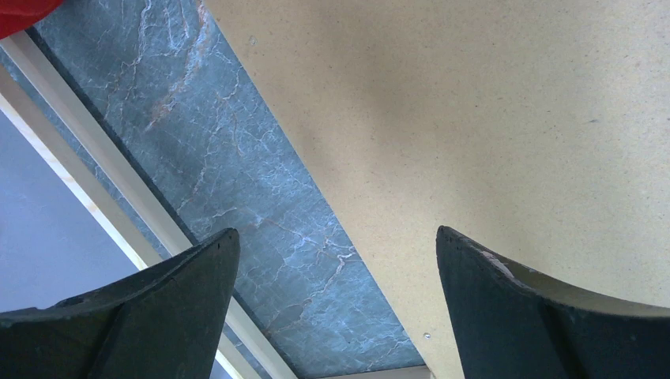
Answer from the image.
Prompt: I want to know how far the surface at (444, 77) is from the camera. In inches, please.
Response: That's 6.9 inches.

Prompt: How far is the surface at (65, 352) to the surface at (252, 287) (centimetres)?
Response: I'd say 24.1 centimetres.

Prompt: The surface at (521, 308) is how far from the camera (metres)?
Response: 0.078 metres, roughly.

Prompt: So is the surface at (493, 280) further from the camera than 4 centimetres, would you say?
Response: yes

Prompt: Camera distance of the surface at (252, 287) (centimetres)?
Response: About 28.8 centimetres.

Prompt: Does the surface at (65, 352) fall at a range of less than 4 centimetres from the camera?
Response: no

